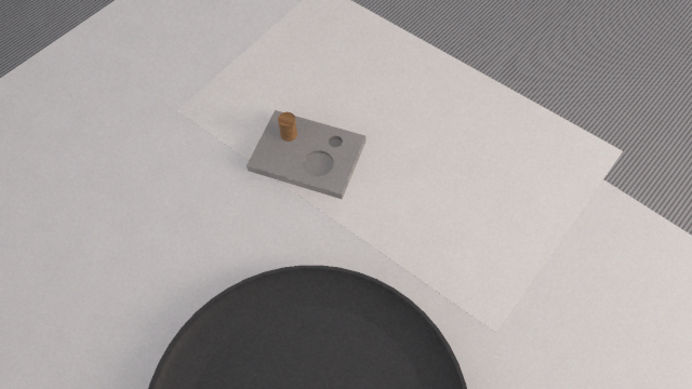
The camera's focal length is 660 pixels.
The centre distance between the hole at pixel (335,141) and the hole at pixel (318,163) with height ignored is 3.3 cm.
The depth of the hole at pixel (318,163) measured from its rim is 0.4 cm.
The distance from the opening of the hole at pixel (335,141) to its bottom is 0.6 cm.
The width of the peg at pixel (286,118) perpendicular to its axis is 1.8 cm.
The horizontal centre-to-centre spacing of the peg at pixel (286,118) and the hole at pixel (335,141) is 5.1 cm.
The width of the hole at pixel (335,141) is 1.5 cm.
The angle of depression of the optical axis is 60°.
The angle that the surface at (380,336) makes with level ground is 1°.
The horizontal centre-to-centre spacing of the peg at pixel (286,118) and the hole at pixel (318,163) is 4.9 cm.
